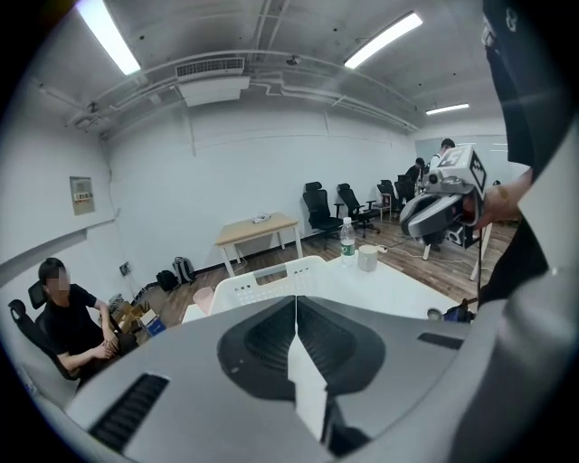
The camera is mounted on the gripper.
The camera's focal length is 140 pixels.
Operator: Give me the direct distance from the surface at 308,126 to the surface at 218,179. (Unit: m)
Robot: 2.02
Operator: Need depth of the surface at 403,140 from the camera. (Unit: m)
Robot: 3.46
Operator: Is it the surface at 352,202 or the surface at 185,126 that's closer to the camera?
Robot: surface at 185,126
